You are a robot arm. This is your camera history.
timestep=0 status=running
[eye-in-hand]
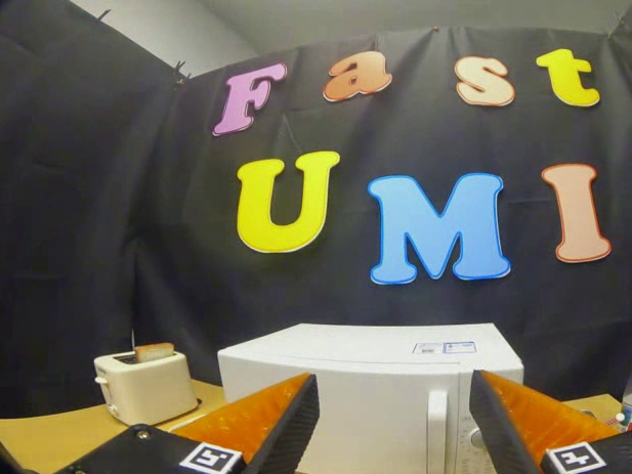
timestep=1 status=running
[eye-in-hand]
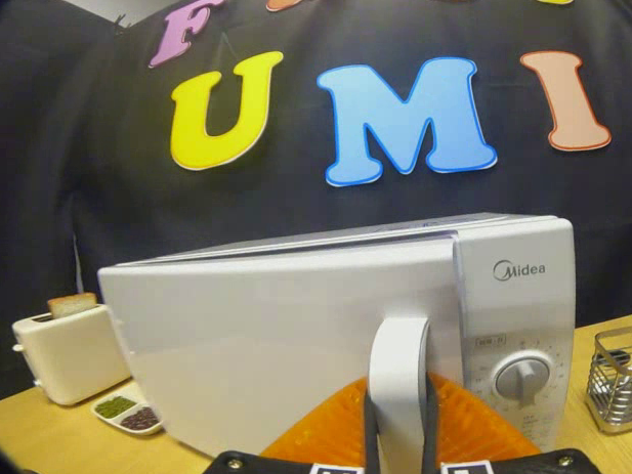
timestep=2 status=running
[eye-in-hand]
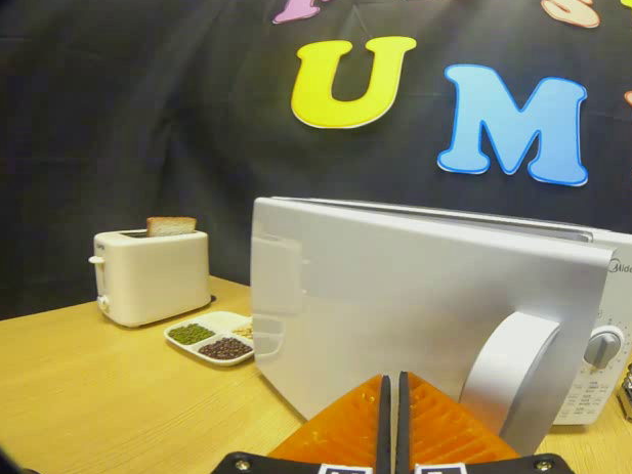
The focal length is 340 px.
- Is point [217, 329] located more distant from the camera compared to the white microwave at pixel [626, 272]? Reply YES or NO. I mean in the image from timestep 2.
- YES
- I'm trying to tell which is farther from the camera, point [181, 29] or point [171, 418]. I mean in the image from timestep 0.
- Point [181, 29] is farther.
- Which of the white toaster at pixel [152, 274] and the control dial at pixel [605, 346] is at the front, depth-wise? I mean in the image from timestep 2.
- Going with the control dial.
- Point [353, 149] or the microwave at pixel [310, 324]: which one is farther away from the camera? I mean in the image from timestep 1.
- Point [353, 149] is further.
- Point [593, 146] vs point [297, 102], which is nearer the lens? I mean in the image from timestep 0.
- Point [593, 146].
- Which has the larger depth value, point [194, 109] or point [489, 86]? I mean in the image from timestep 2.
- Point [194, 109] sits farther back.
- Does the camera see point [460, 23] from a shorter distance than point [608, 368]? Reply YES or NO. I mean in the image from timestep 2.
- NO
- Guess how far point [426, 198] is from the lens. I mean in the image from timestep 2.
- It's 0.676 metres away.
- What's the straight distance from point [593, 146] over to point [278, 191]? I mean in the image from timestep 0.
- 0.910 metres or so.
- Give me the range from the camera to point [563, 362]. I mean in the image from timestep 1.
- It's about 0.154 metres away.
